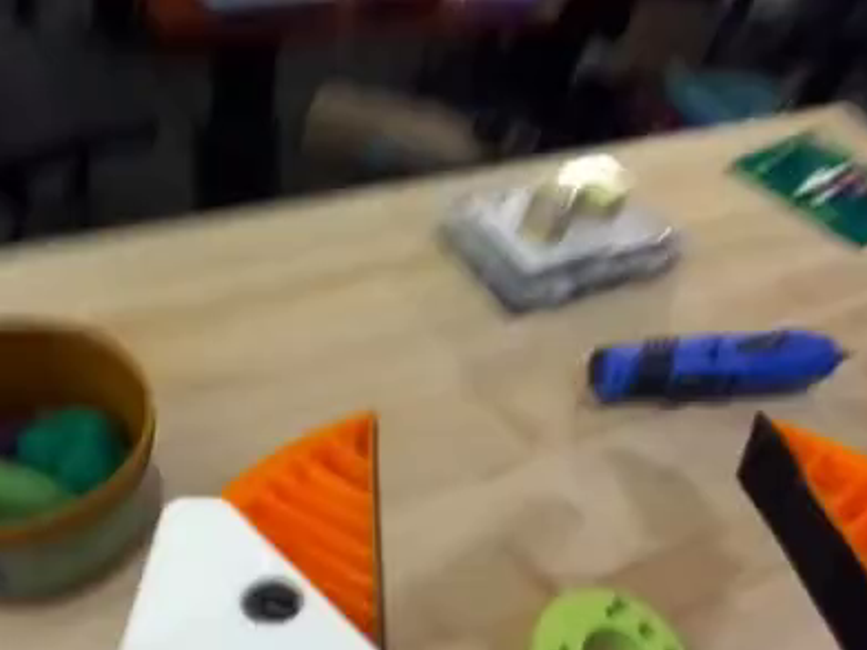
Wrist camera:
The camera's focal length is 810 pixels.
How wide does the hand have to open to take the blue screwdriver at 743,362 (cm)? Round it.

5 cm

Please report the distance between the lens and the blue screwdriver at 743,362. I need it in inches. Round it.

Estimated at 24 in.

